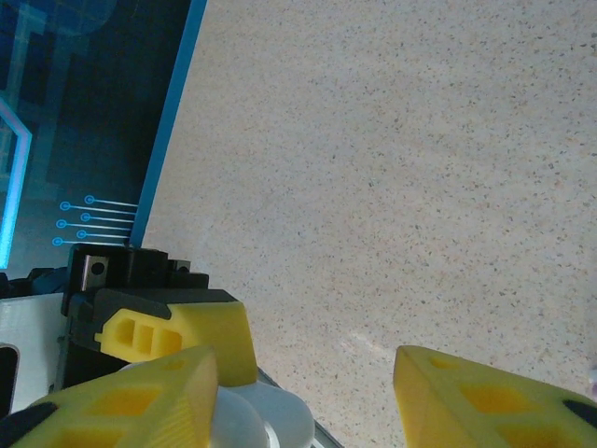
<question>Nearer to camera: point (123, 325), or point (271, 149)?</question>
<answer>point (123, 325)</answer>
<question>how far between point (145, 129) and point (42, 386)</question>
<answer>26.2 inches</answer>
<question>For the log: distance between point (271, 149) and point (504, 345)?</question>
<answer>14.3 inches</answer>
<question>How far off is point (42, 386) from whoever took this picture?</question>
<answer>6.5 inches</answer>
